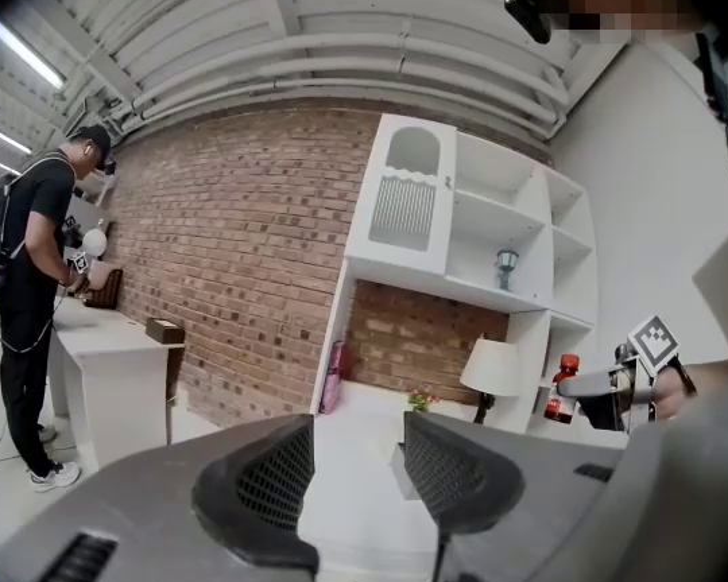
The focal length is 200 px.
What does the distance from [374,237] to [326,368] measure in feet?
1.41

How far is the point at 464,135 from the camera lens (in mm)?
690

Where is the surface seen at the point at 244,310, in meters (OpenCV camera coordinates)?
(-0.586, 0.089, 0.908)

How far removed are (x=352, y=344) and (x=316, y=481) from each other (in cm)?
59.4

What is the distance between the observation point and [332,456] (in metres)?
0.38

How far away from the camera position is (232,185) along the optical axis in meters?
1.03

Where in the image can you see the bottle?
[556, 407]

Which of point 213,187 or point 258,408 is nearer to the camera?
point 258,408

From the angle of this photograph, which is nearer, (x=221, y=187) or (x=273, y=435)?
(x=273, y=435)

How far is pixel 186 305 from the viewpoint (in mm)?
924

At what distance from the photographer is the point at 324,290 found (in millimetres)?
914

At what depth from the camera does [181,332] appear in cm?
87.5

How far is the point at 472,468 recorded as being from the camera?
4.8cm

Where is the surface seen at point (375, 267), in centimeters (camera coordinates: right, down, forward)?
(3.7, -7.7, 65.8)

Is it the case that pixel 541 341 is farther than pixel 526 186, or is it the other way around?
pixel 526 186

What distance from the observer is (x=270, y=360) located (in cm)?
86.5

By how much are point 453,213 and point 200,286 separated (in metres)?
1.30

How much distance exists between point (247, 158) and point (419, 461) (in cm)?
155.3
